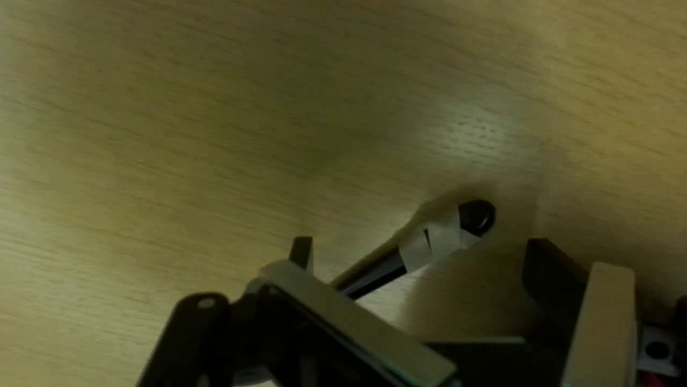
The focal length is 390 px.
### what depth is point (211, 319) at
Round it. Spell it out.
Ten centimetres.

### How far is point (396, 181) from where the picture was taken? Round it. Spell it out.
Seventeen centimetres.

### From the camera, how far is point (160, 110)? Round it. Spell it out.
Sixteen centimetres.

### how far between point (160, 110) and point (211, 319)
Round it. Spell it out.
Ten centimetres.

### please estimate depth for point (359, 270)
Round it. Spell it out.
Eighteen centimetres.

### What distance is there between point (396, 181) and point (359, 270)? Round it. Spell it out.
Four centimetres.

